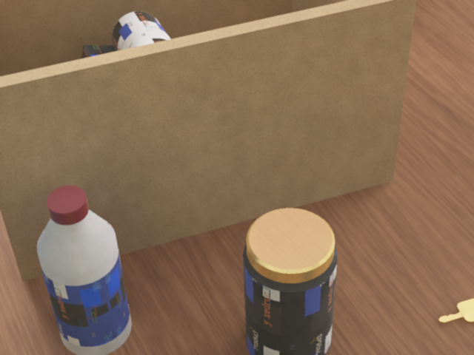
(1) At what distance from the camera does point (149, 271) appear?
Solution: About 82.2 centimetres.
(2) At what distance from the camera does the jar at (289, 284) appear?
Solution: About 65.2 centimetres.
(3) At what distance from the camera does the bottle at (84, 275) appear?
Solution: About 68.1 centimetres.
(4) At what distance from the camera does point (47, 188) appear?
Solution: About 75.2 centimetres.
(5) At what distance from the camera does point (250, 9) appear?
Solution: About 100.5 centimetres.
